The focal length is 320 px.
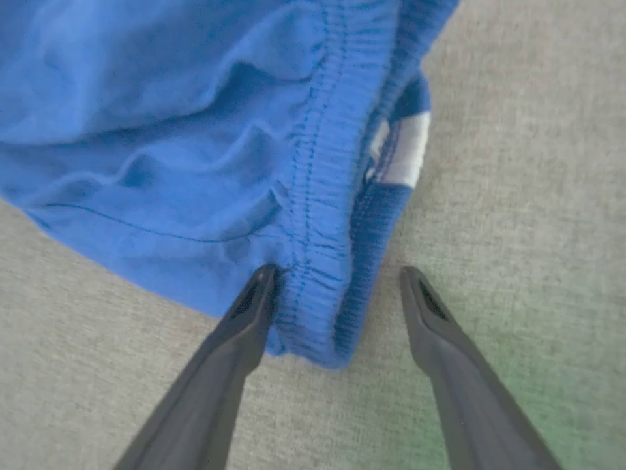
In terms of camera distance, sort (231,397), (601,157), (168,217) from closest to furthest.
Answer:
(231,397)
(601,157)
(168,217)

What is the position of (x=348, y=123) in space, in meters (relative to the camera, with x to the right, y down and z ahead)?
(0.010, -0.031, 0.089)

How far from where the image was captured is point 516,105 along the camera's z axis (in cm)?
10.4

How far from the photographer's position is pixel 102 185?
140mm

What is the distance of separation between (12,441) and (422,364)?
180 mm

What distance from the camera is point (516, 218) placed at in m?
0.095

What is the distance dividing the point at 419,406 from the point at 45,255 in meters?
0.164

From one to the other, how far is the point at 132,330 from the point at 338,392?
0.082 m

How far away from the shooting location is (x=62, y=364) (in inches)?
5.34

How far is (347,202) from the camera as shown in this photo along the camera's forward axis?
90 millimetres

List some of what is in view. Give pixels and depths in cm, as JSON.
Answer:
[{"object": "gathered elastic waistband", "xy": [321, 163], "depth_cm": 9.2}]

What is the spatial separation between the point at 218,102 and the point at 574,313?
13.7 cm

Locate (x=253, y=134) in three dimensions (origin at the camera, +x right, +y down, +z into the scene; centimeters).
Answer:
(-2.0, -3.4, 11.1)

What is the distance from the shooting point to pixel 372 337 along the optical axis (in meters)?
0.101

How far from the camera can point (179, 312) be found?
0.122 meters

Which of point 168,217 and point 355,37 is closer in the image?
point 355,37

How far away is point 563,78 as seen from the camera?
0.102 m

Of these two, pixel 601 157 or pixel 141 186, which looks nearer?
pixel 601 157
